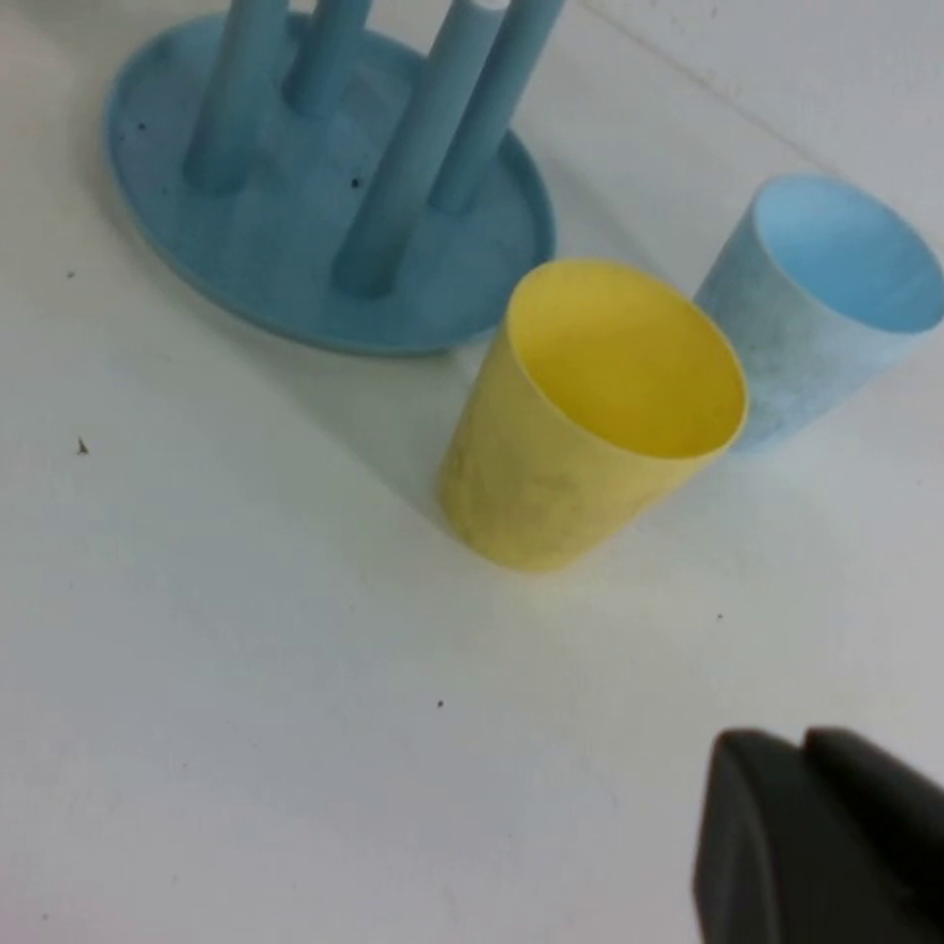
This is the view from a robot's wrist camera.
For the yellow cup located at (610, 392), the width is 68 mm.
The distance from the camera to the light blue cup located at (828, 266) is 453 mm.
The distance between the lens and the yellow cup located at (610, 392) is 401 mm.
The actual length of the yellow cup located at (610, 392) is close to 100 mm.
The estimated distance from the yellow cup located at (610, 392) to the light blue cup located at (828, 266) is 119 mm.
